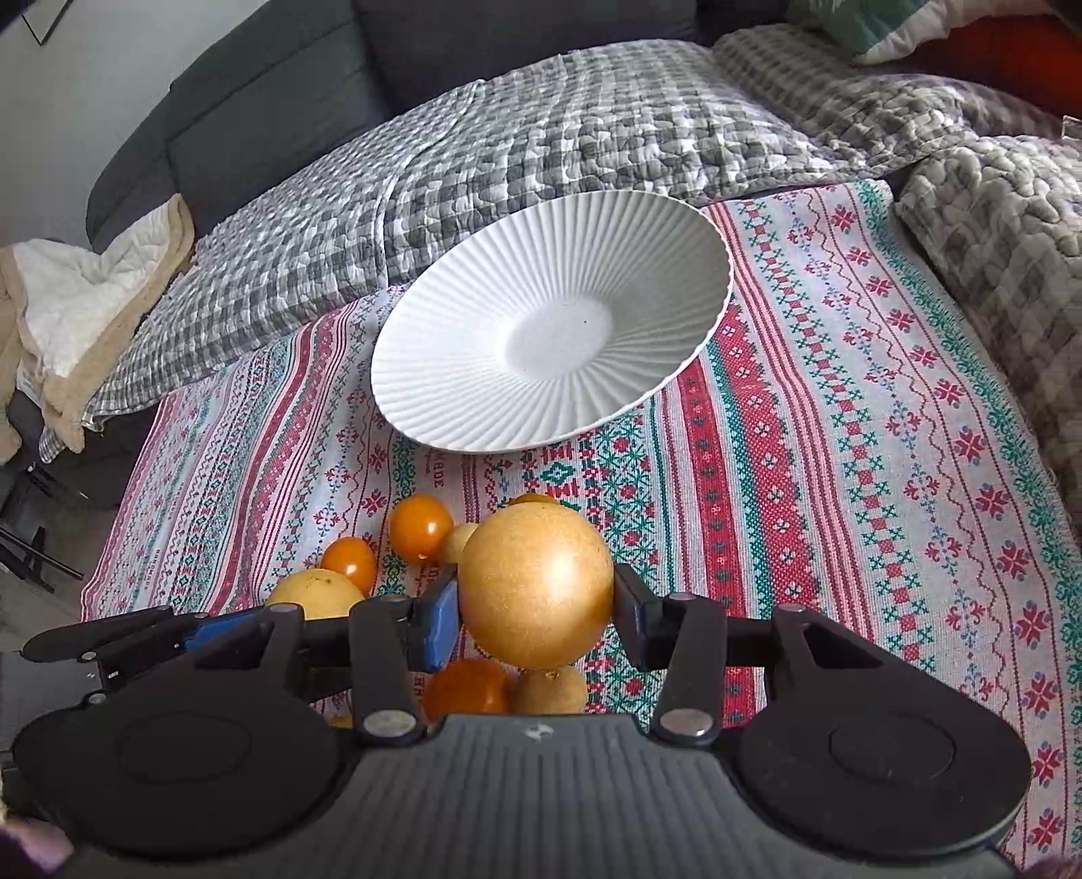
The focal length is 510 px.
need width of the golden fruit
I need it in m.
Approximately 0.040 metres

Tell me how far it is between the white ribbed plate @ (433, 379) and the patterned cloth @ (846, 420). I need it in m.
Approximately 0.216 metres

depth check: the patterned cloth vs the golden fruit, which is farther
The patterned cloth

